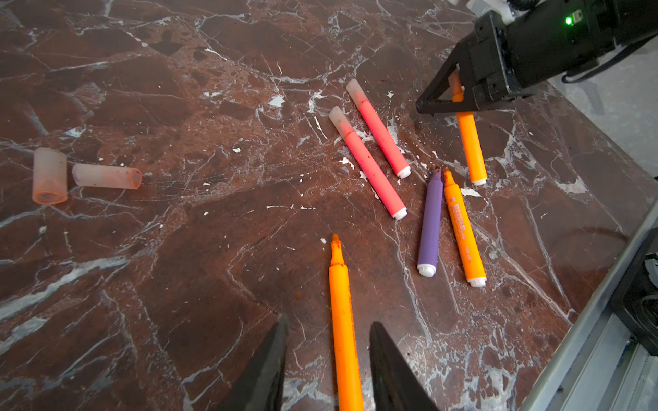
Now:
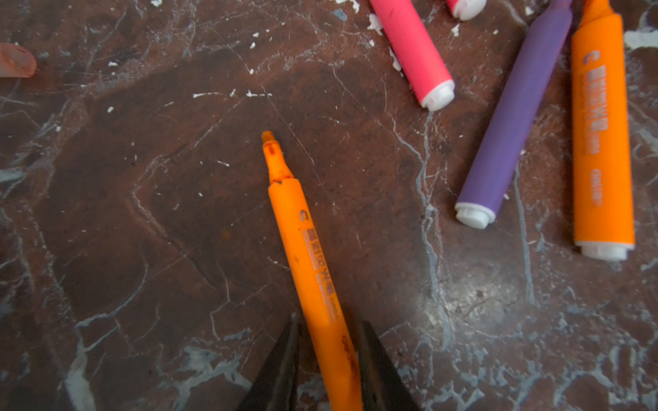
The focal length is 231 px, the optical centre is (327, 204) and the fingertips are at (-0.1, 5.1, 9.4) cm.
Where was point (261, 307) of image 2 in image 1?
[327, 339]
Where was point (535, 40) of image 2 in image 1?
[432, 190]
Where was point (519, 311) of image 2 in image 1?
[454, 318]
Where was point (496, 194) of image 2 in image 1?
[434, 259]
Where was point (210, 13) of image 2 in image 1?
[273, 161]
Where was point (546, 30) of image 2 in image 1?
[435, 187]
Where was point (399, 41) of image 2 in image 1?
[377, 185]
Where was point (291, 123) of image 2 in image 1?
[328, 224]
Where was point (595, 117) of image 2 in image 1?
[460, 224]
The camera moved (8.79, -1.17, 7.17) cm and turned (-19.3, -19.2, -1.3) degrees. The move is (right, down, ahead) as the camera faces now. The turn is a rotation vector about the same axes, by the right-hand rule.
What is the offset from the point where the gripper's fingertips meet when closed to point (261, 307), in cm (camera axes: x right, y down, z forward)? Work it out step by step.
Match in image 1: (327, 339)
Lens distortion: small
With the camera's turn undone = (327, 339) rotated by (19.3, 19.2, 1.3) degrees = (401, 253)
Shift in x = 401 - 261 = 140 px
Pixels from centre = 401 - 327 = 74 px
Depth = (focal length * move right - pixels from centre * move ahead) / shift = (231 * 8.79 - 74 * 7.17) / 140 = (2030.49 - 530.58) / 140 = 1499.91 / 140 = 10.7 cm
Right of the camera ~ -3.1 cm
Down from the camera ~ 4.4 cm
Offset = (right, down, depth) - fingertips = (-3.1, 4.4, 10.7) - (-0.1, 5.1, 9.4) = (-3.0, -0.7, 1.3) cm
Is that point where the fingertips would close? maybe
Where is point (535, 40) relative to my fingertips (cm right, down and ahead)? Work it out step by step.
Match in image 1: (432, 190)
Lens distortion: small, but non-square pixels can throw off triangulation
Depth ~ 10.5 cm
Right of the camera ~ 9.5 cm
Down from the camera ~ -7.0 cm
Offset = (right, down, depth) - fingertips = (9.5, -7.0, 10.5) - (-0.1, 5.1, 9.4) = (9.6, -12.1, 1.1) cm
Is that point where the fingertips would close? no
